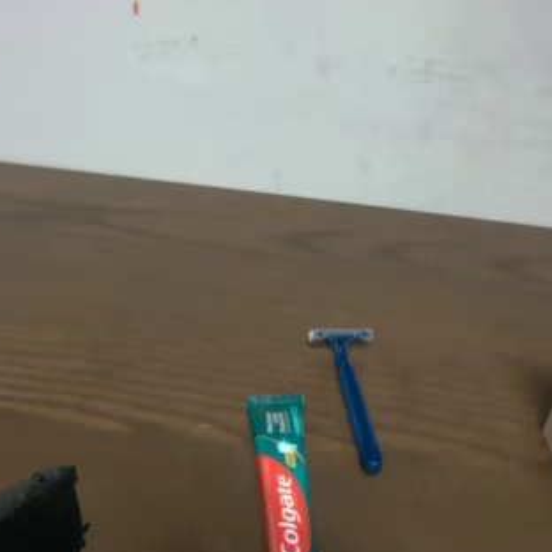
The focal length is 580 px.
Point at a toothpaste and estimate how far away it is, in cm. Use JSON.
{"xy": [275, 411], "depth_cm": 32.6}
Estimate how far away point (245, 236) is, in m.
0.530
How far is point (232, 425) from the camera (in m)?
0.330
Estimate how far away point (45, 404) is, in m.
0.326
